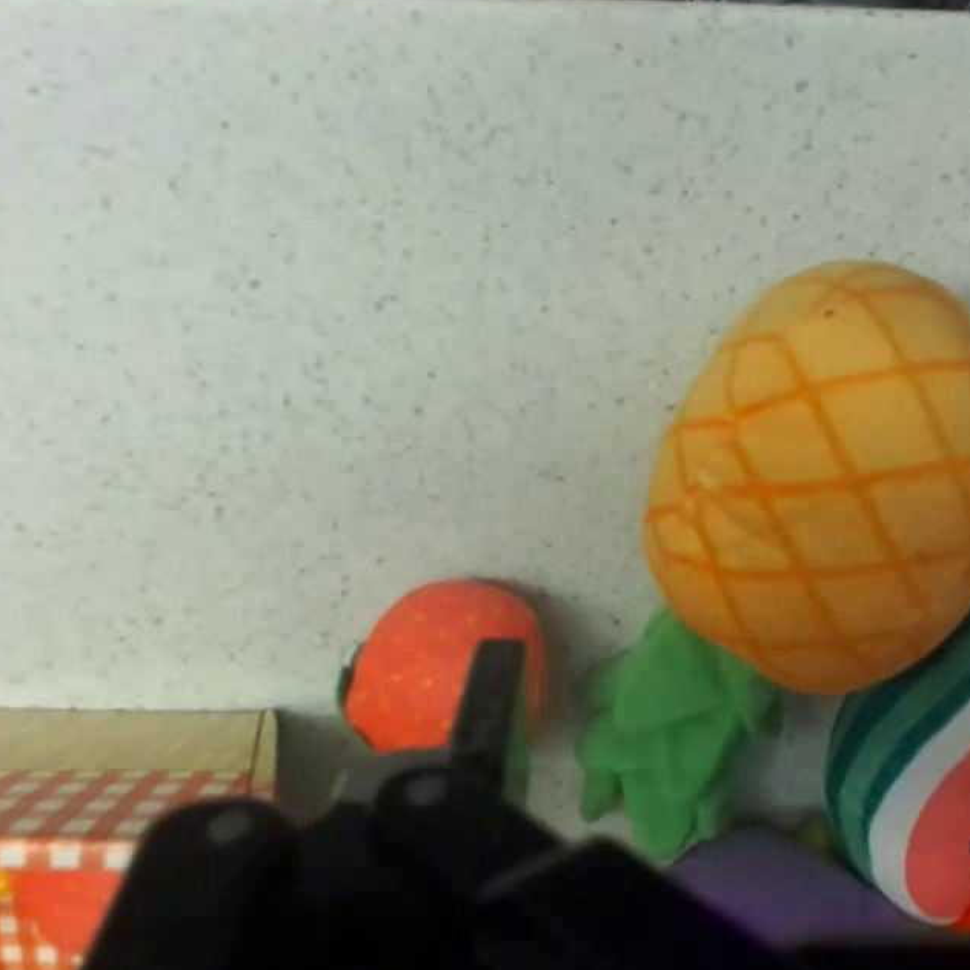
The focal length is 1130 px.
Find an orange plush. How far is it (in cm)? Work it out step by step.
Location: (849, 463)
Edges: (728, 648), (961, 304)
Apparent span = sqrt((961 - 728)^2 + (648 - 304)^2) = 415 px
True span ≈ 8.9 cm
Distance from the camera = focal length * true span / apparent span = 1130 * 8.9 / 415 = 24.2 cm
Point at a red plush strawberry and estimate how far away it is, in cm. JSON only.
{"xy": [405, 675], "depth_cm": 28.5}
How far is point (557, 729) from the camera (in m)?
0.337
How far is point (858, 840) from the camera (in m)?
0.307
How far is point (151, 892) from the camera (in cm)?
9.9
